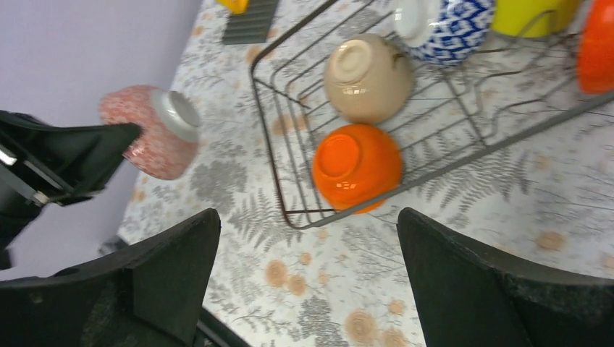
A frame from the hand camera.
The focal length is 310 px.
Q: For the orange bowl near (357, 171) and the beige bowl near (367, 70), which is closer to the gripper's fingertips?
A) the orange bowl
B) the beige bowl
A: A
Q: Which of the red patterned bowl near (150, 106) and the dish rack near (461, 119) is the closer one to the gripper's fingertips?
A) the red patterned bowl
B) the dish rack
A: A
